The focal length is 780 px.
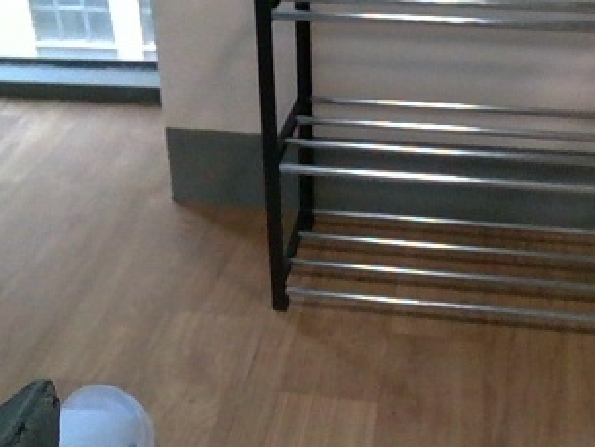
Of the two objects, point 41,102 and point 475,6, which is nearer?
point 475,6

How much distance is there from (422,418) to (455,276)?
0.736 feet

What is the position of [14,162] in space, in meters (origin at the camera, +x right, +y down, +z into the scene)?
(-0.473, -0.101, 1.313)

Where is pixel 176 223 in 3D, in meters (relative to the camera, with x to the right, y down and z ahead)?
(-0.173, 0.000, 1.126)

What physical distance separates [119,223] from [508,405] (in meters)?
0.611

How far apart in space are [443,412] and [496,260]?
0.934 ft

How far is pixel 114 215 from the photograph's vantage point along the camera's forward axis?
3.777 feet

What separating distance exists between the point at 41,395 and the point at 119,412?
2.232 feet

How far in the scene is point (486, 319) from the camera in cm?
91.1

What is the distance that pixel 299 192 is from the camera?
106.0 cm

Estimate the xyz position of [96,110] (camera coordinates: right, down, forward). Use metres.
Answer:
(-0.383, -0.216, 1.496)

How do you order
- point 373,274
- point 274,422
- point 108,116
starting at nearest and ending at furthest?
point 274,422 → point 373,274 → point 108,116

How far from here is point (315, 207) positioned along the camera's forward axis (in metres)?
1.118

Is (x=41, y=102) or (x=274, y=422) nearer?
(x=274, y=422)

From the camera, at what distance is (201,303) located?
0.962 meters

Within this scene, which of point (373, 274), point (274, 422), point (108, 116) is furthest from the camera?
point (108, 116)

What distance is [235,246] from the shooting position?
42.05 inches

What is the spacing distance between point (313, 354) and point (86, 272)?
1.119 ft

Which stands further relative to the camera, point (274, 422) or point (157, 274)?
point (157, 274)

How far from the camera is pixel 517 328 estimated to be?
0.900 m

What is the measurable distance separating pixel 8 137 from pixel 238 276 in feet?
2.060

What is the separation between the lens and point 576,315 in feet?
2.914

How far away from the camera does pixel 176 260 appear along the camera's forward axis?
1.045m
